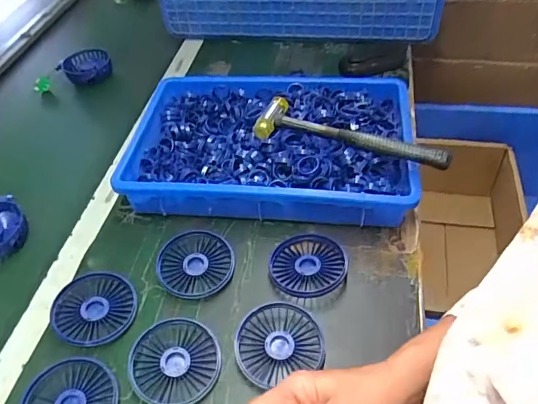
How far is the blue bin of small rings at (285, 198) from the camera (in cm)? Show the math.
Endpoints: (110, 178), (422, 188)
True span ≈ 42.9 cm
Apparent span = √((422 - 110)² + (188 - 178)²) = 312 px
Focal length ≈ 460 px
Depth = focal length · true span / apparent span = 460 · 42.9 / 312 = 63.2 cm
